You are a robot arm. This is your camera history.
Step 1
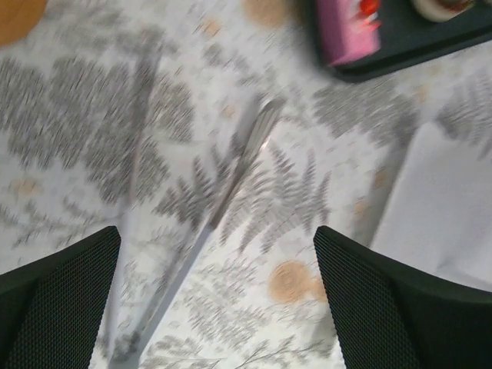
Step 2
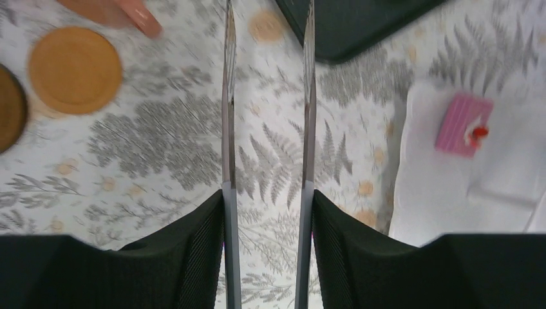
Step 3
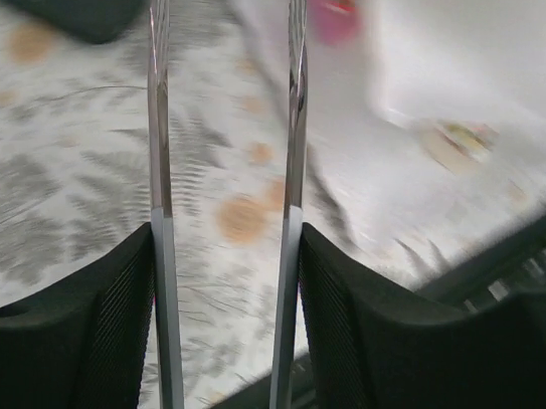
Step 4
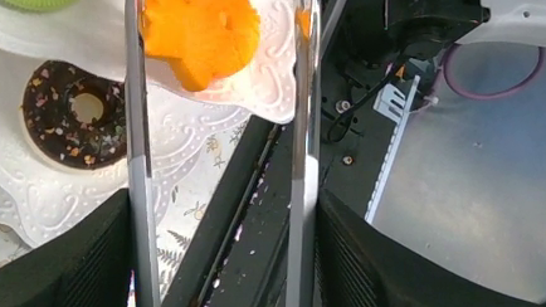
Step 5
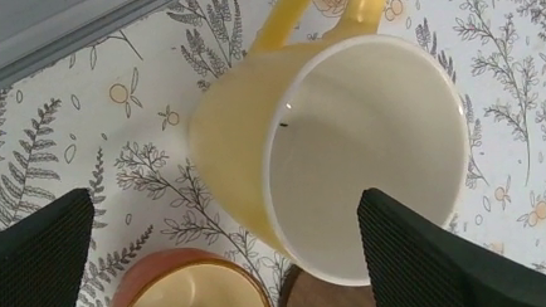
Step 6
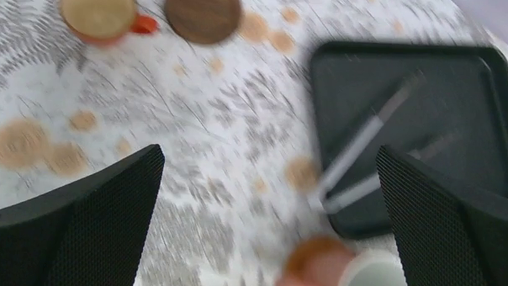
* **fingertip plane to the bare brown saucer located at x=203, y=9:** 0.263 metres.
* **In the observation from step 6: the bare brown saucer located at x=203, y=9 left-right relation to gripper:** Left.
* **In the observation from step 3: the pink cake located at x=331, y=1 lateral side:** Right.
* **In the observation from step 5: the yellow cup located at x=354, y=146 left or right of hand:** Right.
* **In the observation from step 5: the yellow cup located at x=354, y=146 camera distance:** 0.230 metres.
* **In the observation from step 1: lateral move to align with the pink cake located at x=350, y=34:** Right 0.101 metres.
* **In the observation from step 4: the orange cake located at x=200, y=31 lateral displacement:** Left 0.011 metres.
